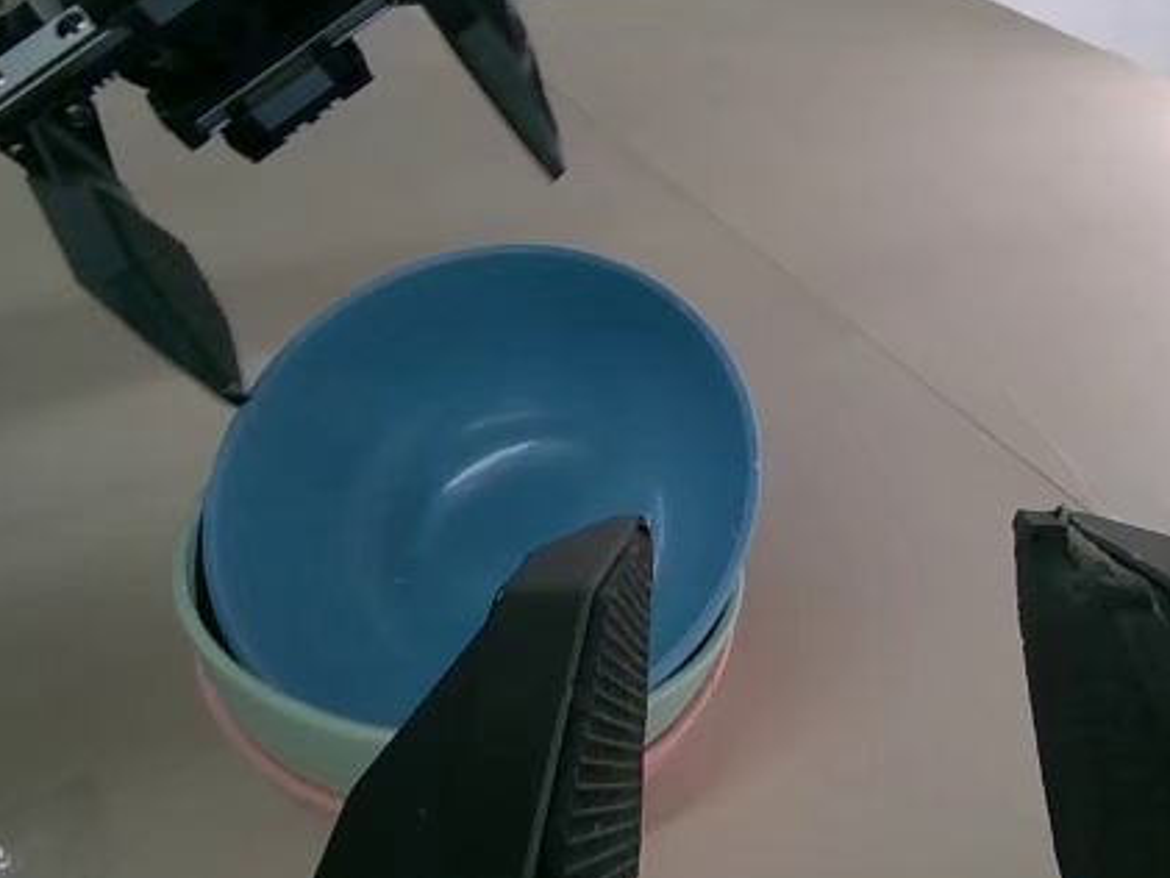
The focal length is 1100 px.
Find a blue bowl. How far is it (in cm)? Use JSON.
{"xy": [493, 401], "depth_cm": 30.9}
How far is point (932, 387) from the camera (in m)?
0.443
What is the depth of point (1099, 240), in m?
0.547
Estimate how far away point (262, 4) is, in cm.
22.3
